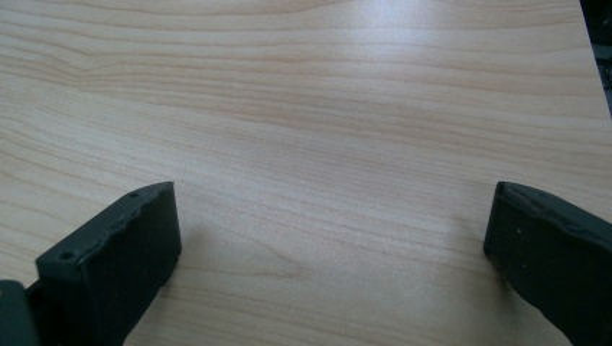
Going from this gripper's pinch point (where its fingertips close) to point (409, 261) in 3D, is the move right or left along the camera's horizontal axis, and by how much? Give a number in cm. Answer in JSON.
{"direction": "right", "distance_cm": 2.3}

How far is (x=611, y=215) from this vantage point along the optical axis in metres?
0.101

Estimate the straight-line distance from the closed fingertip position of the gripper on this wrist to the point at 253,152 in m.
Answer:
0.031

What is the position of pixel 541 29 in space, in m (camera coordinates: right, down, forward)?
(0.106, -0.064, 0.140)

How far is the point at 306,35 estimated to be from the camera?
0.139 meters

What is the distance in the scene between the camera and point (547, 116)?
0.119 meters

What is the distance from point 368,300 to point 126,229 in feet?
0.218

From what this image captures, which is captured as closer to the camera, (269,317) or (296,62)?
(269,317)

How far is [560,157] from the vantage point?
111 millimetres

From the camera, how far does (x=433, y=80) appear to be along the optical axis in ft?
0.417

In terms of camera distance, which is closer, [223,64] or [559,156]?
[559,156]

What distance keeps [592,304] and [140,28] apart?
0.177m

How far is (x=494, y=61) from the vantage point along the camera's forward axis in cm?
13.2

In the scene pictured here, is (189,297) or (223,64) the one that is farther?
(223,64)

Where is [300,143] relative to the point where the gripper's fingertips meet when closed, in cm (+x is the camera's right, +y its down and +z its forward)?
(-1.0, -1.7, 0.2)

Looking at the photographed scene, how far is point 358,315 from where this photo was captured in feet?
0.292

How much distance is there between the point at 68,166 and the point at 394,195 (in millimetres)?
115

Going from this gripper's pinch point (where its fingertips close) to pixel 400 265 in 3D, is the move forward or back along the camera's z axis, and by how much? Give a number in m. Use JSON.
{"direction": "back", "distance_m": 0.017}

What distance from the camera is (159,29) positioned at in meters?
0.141

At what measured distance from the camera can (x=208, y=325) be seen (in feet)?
0.290

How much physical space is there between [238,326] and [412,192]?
68mm

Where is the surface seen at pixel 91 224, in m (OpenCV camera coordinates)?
(-0.043, 0.010, 0.063)

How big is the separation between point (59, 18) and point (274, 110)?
0.116 meters

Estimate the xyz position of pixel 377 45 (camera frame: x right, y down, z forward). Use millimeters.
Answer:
(31, -55, 136)

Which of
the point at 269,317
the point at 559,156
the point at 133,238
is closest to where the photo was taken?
the point at 133,238

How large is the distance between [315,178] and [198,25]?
0.093 meters

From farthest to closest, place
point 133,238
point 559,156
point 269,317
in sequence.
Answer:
1. point 559,156
2. point 269,317
3. point 133,238
